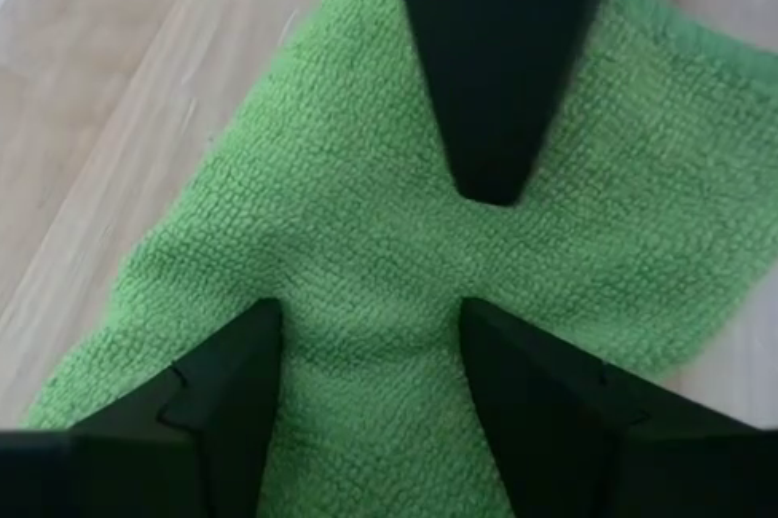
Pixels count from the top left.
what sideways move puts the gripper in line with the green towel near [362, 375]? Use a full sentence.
The left/right gap between the gripper fingers and the green towel near [362, 375] measures 0.1 inches to the left.
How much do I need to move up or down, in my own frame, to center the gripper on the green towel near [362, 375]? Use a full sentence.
The vertical component of the green towel near [362, 375]'s offset from the gripper axis, in the wrist image, is 0.3 inches down.
